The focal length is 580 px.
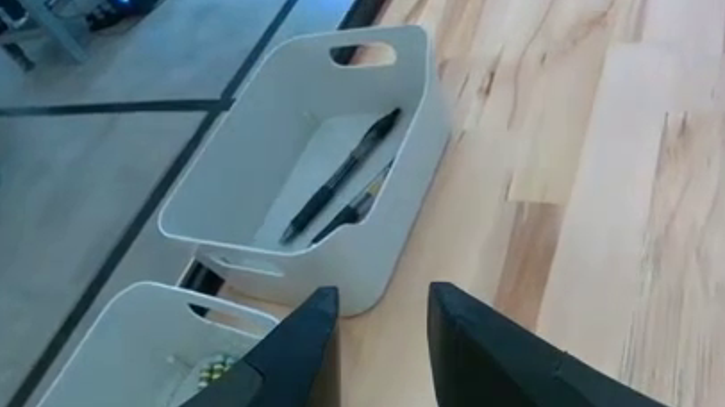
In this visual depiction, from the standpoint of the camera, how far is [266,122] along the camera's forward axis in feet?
1.479

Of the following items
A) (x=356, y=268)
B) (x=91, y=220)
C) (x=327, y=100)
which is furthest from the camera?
(x=91, y=220)

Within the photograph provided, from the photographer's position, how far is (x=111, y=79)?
2894mm

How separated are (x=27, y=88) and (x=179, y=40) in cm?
112.9

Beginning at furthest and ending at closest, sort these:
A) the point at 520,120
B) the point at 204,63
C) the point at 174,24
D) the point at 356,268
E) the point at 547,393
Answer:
the point at 174,24 → the point at 204,63 → the point at 520,120 → the point at 356,268 → the point at 547,393

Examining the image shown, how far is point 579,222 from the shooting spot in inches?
13.75

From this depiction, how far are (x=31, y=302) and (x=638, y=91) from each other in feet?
6.850

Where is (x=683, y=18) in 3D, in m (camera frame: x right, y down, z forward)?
(0.227, -0.131, 0.424)

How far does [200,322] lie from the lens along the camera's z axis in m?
0.341

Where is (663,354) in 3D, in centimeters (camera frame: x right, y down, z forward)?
(14.4, 7.3, 28.5)

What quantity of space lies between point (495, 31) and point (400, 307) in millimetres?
269

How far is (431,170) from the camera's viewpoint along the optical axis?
16.08 inches

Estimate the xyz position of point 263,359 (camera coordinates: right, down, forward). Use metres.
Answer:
(-0.013, 0.020, 0.073)

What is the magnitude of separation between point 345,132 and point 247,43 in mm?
2234

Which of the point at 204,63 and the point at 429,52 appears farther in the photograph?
the point at 204,63

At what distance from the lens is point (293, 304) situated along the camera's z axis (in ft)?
1.246

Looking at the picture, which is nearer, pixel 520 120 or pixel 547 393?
pixel 547 393

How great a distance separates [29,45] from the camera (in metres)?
3.585

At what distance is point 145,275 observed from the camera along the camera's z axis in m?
1.800

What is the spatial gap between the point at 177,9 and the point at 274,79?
9.921 ft

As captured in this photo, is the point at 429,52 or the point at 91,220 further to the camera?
the point at 91,220

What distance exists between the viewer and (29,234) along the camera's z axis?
223.6 centimetres

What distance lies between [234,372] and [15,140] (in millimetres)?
3351
